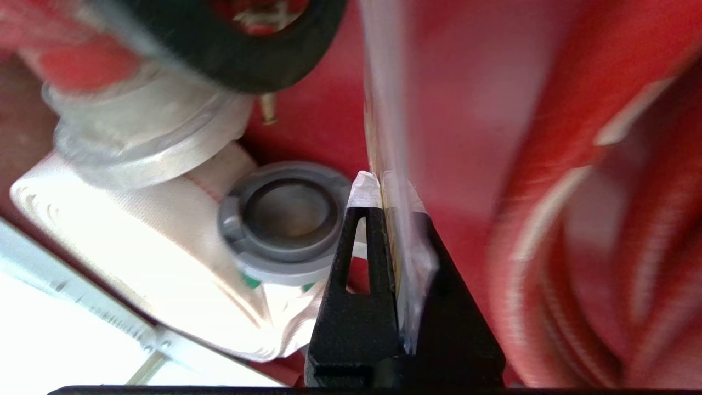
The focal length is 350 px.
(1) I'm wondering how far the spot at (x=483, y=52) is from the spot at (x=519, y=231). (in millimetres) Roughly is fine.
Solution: 122 millimeters
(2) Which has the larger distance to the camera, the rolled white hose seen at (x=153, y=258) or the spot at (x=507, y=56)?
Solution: The rolled white hose seen at (x=153, y=258)
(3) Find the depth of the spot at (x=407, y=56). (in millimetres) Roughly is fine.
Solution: 205 millimeters
